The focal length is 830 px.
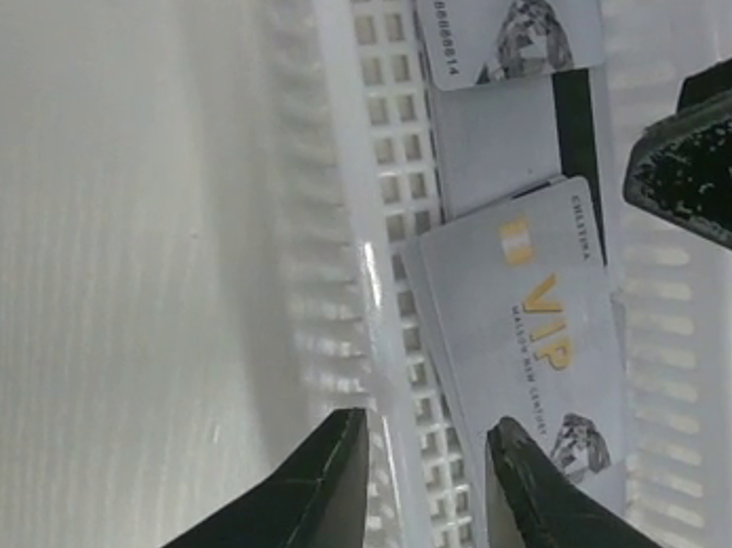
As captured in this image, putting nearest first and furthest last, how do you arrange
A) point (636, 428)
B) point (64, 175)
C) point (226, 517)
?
point (226, 517)
point (64, 175)
point (636, 428)

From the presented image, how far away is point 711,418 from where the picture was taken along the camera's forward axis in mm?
257

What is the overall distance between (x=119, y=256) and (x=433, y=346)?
8.1 cm

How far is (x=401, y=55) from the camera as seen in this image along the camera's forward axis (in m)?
0.209

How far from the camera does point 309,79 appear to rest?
200 mm

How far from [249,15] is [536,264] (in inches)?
3.79

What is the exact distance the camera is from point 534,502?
9.8cm

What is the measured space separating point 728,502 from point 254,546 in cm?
22.6

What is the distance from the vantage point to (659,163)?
0.141 m

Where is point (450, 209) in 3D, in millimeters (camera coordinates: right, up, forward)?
(22, 16, 214)

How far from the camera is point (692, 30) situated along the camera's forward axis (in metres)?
0.241

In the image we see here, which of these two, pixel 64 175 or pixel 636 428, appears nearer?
pixel 64 175

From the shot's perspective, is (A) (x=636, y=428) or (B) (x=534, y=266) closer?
(B) (x=534, y=266)

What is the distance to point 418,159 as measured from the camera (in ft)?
0.697

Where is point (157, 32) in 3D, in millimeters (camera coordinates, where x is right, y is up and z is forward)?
(-45, 52, 186)

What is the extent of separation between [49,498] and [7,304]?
44mm

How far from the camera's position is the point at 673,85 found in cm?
23.8

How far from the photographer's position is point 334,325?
0.207 meters

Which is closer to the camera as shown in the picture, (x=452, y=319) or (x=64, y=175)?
(x=64, y=175)

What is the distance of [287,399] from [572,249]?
89mm

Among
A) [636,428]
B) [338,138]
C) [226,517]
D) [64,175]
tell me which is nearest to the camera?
[226,517]

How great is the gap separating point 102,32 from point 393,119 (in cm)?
6.9

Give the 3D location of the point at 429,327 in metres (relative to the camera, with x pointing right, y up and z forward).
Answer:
(0.017, -0.014, 0.214)
